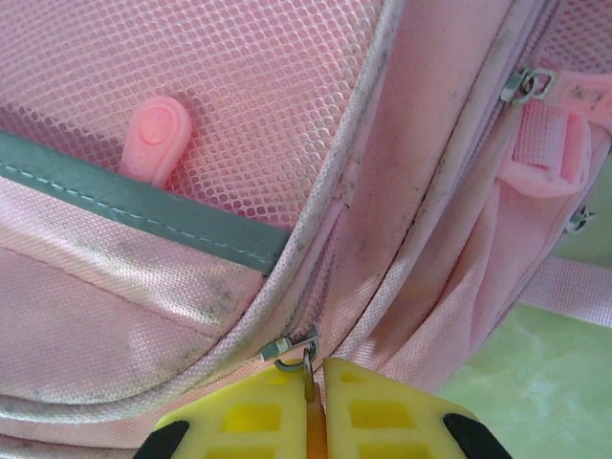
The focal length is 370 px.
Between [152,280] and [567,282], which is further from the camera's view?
[567,282]

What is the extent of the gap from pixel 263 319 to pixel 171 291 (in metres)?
0.02

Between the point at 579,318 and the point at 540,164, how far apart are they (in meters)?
0.10

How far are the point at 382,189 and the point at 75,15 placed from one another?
0.317ft

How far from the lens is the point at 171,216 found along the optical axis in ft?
0.29

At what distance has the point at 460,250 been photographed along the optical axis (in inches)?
4.56

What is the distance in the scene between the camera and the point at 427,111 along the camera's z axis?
10.0 centimetres

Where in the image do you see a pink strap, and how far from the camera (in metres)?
[574, 288], 0.173 metres

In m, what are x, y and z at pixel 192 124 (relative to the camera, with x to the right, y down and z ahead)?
(-0.030, -0.028, 0.097)

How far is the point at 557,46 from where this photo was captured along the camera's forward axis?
10.9 centimetres

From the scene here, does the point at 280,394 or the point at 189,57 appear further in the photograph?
the point at 189,57

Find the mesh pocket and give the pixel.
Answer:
(240,86)

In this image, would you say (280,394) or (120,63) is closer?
(280,394)

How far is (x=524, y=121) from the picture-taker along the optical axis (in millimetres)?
111

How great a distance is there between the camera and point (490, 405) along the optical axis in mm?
175

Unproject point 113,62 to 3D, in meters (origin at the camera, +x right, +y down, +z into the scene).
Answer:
(-0.054, -0.046, 0.102)

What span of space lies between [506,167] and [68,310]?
0.13m

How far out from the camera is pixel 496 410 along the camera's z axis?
0.17m

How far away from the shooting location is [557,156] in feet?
0.36

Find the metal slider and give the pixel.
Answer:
(289,347)
